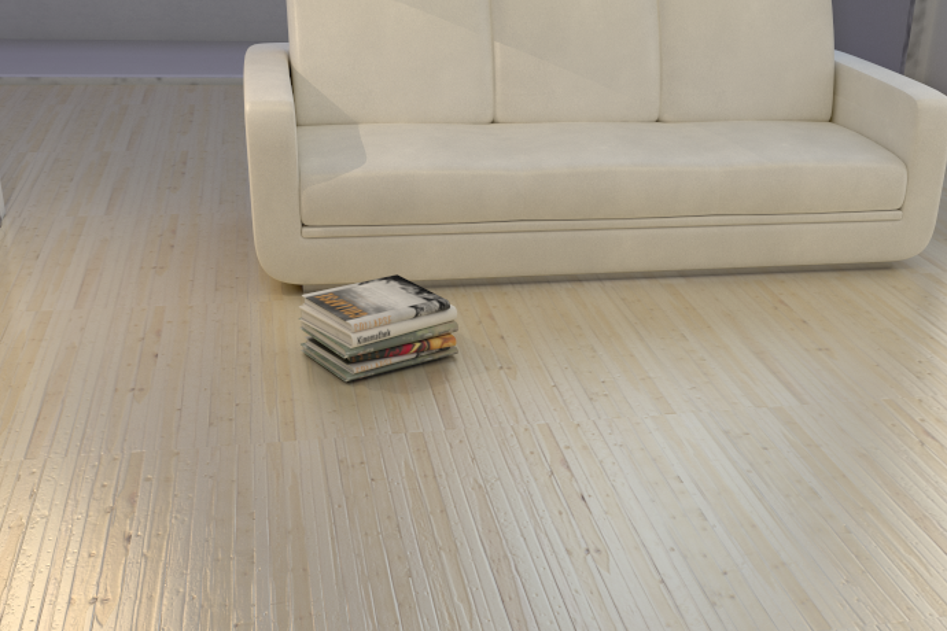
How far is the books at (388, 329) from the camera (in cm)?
313.8
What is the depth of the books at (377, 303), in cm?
312.1
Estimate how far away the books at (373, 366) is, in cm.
317.0
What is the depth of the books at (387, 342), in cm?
315.3
